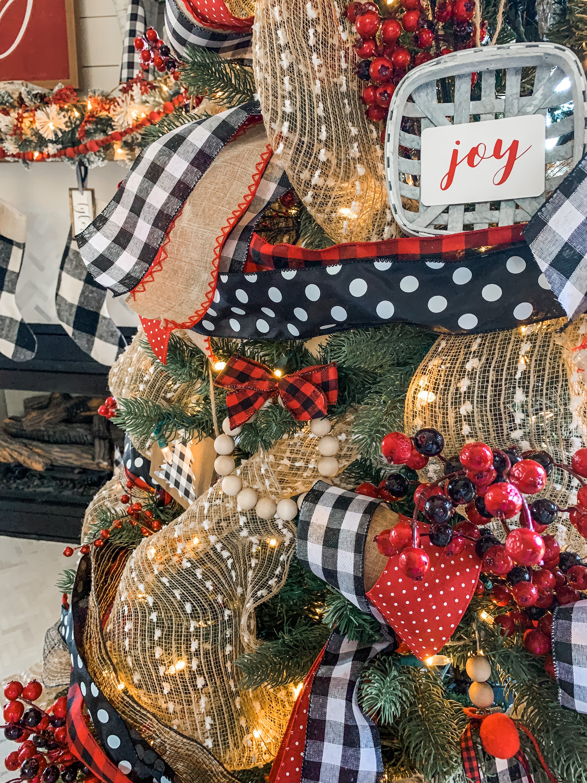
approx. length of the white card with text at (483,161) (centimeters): 10
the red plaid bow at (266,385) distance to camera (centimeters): 72
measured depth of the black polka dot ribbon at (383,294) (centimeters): 59
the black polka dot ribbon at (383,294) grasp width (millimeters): 68
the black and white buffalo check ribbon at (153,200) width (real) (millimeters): 57
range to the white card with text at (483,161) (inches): 22
